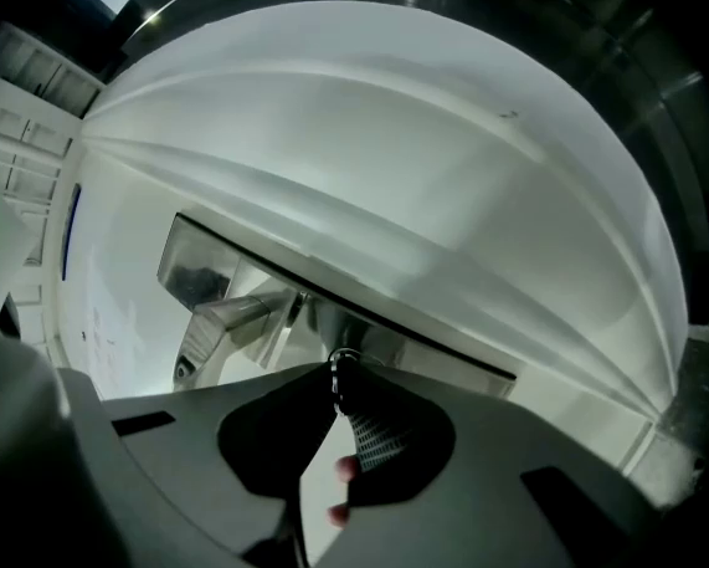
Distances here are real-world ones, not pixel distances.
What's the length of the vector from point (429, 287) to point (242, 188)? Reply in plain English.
It's about 0.121 metres.

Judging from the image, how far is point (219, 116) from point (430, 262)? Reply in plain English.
Estimated: 0.167 metres.

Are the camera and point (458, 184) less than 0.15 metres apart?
Yes

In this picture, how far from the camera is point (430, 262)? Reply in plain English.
Around 0.092 metres.

